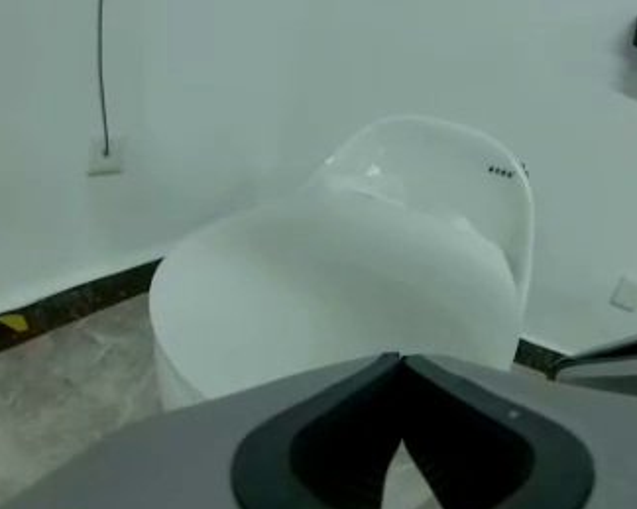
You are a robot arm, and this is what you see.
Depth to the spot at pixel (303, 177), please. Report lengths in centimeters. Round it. 108
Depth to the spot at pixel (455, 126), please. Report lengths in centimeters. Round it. 48
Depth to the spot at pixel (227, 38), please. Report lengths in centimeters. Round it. 74
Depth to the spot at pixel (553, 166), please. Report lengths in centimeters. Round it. 59
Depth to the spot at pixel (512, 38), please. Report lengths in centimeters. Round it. 55
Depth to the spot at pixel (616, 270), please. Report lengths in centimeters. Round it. 55
